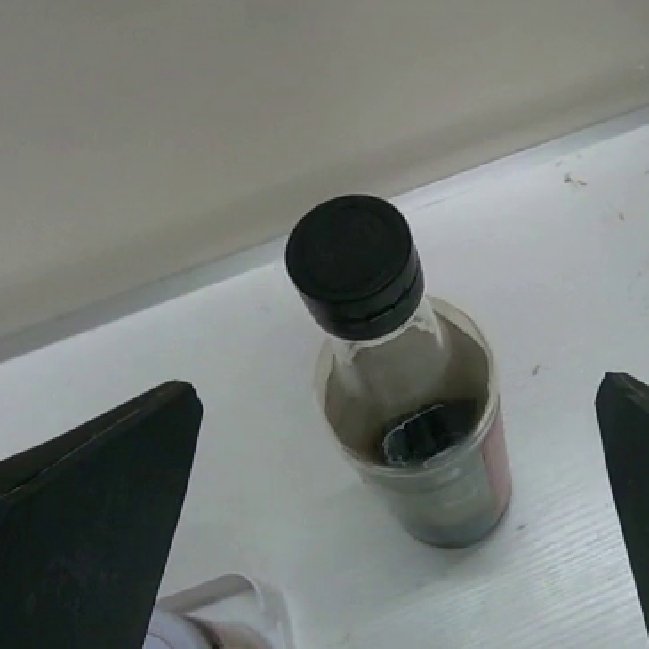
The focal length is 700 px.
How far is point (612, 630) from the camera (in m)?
0.342
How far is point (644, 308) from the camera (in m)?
0.423
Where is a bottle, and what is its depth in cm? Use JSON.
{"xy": [406, 390], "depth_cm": 21.5}
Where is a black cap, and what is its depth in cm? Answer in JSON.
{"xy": [351, 253], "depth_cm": 16.6}
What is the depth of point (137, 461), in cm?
11.9
